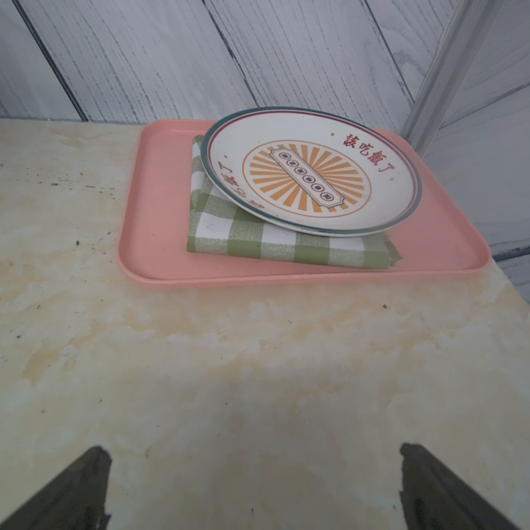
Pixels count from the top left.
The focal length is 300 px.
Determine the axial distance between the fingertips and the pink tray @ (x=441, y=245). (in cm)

Around 18.5 cm forward.

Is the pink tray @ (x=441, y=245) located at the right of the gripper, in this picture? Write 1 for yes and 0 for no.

1

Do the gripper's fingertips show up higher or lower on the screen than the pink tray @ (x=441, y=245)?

The gripper's fingertips are lower in the image.

